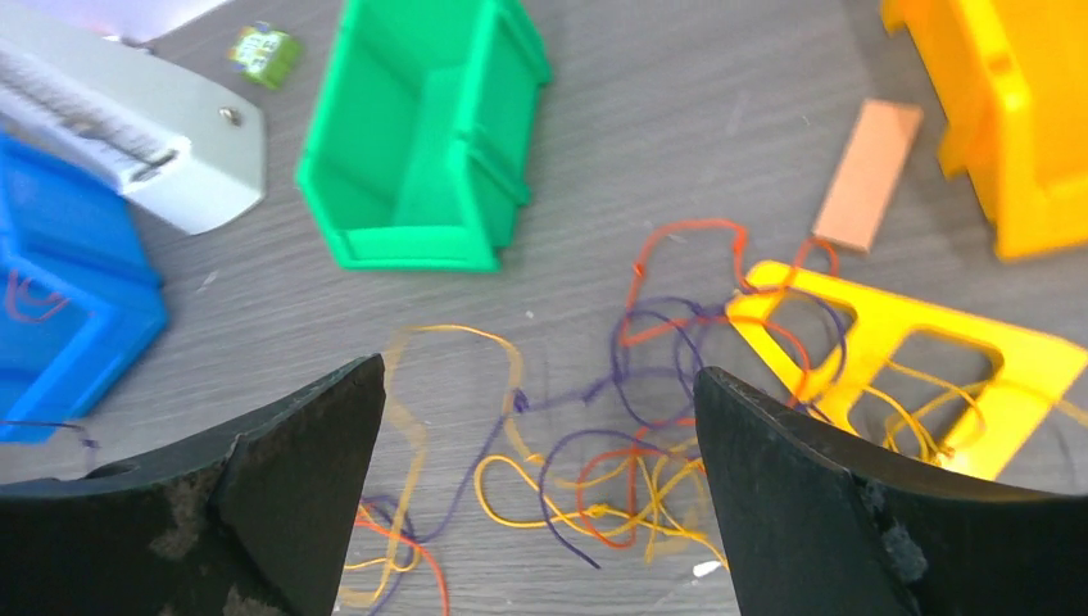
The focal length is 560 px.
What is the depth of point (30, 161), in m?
0.48
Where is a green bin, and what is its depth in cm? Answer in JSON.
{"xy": [413, 186], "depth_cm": 39.8}
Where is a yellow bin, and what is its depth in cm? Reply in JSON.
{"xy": [1002, 48], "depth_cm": 19.7}
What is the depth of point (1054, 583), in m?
0.05
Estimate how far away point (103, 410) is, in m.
0.48
